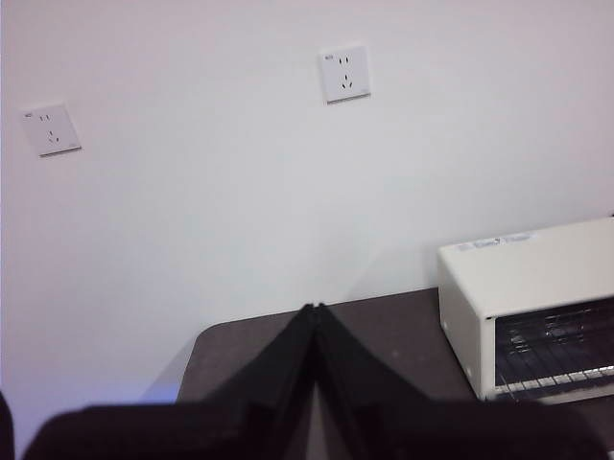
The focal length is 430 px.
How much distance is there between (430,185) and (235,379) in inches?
34.94

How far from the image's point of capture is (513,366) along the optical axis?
71.8cm

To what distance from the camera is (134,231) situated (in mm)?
935

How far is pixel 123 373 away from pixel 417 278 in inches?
29.92

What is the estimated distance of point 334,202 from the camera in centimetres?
93.2

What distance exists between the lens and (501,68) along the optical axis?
83.1cm

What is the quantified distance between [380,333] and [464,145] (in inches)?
16.88

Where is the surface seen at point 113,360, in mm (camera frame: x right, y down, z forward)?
(-490, 318, 1070)

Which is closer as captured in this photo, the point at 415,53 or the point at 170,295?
the point at 415,53

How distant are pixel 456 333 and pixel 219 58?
65.3 cm

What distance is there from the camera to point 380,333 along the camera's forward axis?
92.5cm

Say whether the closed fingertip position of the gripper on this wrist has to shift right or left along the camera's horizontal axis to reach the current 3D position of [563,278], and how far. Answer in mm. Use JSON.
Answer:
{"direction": "right", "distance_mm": 368}

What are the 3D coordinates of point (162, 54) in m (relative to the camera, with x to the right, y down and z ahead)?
(-0.275, -0.321, 0.795)

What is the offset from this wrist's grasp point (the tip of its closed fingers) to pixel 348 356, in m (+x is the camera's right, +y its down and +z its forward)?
(0.007, -0.002, -0.028)

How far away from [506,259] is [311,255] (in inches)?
16.48

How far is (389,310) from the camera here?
0.988 meters

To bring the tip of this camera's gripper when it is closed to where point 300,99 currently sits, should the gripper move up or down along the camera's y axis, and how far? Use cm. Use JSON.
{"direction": "up", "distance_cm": 28.3}

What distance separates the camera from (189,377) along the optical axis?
0.905 meters

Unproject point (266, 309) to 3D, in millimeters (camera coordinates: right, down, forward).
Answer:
(-115, 188, 1042)

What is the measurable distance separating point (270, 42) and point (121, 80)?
0.931 ft

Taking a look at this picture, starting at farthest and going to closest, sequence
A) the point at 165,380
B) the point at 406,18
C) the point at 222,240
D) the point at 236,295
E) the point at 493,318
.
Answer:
1. the point at 165,380
2. the point at 236,295
3. the point at 222,240
4. the point at 406,18
5. the point at 493,318

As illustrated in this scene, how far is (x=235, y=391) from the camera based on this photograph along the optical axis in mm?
82

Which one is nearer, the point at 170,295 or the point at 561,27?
the point at 561,27

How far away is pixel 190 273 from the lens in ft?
3.238

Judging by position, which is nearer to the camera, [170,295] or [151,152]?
[151,152]

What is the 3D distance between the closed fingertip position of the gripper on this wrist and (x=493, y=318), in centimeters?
55.8

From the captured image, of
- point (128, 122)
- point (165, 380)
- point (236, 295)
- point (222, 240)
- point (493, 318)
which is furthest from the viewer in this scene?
point (165, 380)
